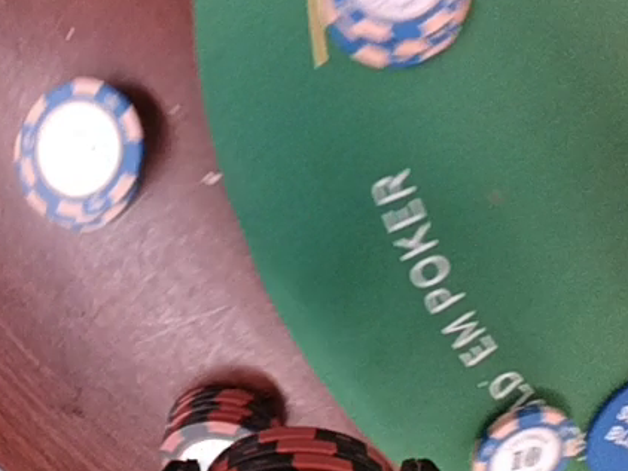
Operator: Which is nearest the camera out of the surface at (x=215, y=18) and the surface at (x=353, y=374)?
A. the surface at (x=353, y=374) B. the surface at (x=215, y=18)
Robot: B. the surface at (x=215, y=18)
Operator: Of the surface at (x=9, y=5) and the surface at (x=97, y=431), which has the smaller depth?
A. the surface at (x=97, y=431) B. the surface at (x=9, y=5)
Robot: B. the surface at (x=9, y=5)
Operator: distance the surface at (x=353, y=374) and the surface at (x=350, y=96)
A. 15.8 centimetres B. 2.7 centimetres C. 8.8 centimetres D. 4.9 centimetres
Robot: C. 8.8 centimetres
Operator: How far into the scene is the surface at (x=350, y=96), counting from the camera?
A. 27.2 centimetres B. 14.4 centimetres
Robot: B. 14.4 centimetres
